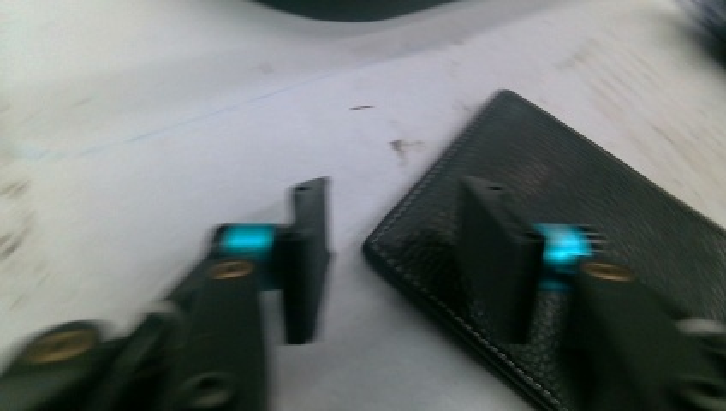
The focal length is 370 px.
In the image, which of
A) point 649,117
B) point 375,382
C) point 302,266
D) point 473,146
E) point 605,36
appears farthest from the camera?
point 605,36

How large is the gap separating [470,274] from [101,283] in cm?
9.4

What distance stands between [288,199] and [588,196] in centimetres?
11.1

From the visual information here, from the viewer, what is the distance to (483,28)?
189 mm

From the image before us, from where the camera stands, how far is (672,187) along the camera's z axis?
17.2 cm

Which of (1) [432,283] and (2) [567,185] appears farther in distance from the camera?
(2) [567,185]

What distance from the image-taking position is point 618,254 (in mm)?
128

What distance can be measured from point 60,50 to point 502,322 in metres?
0.156

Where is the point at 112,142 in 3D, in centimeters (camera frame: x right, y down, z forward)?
(-7.6, -1.9, 11.1)

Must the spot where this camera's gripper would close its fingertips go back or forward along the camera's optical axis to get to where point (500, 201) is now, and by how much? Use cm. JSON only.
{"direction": "back", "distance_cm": 2.5}

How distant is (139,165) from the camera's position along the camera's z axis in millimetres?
111

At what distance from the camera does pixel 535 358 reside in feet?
0.317

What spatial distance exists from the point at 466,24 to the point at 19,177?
189 millimetres

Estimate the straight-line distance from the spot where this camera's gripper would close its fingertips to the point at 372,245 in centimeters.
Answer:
0.9

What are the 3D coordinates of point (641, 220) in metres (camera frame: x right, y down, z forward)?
(0.107, 0.006, 0.142)

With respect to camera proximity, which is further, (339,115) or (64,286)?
(339,115)

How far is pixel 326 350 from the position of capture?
3.98 inches

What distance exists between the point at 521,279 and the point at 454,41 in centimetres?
14.0

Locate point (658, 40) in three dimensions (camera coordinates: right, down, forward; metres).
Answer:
(0.189, -0.106, 0.236)

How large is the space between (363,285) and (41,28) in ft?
0.446

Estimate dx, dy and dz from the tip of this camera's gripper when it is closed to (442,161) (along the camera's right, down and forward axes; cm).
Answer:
(1.9, -2.3, 1.9)

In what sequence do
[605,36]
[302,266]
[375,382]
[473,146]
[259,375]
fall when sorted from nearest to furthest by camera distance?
[259,375], [302,266], [375,382], [473,146], [605,36]

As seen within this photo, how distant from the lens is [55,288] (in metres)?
0.091

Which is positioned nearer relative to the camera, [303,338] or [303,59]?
[303,338]

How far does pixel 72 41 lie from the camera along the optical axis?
12.4 cm

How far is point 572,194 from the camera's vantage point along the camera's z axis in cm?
13.8

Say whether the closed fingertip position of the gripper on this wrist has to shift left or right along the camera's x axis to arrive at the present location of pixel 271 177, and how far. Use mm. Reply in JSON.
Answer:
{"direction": "left", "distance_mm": 39}
